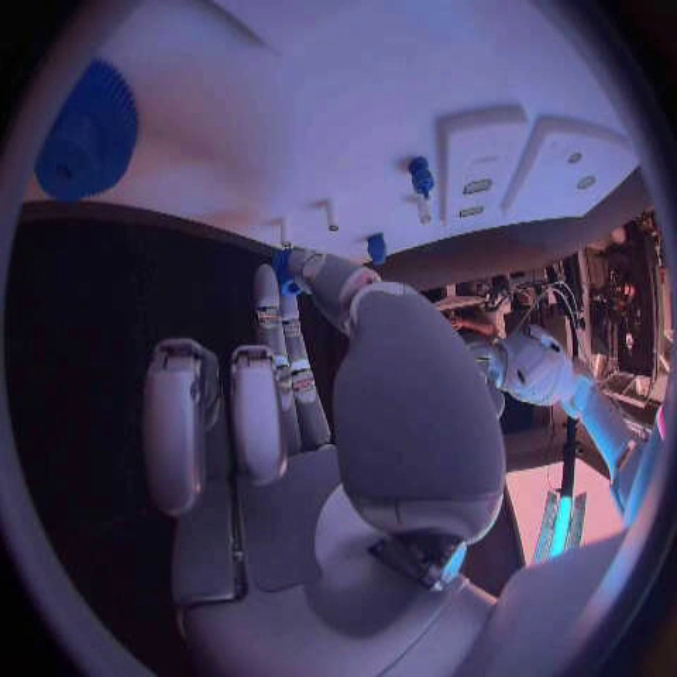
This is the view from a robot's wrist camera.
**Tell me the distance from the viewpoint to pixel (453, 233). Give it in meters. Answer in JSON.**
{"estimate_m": 0.190}

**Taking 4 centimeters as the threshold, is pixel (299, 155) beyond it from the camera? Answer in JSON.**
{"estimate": true}

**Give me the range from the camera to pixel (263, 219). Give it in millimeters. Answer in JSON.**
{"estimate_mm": 135}

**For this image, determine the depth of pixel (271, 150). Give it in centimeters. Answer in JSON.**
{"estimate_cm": 7.7}

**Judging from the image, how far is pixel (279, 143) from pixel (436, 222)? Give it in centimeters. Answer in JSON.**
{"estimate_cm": 16.6}

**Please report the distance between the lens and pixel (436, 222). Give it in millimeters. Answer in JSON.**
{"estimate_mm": 169}

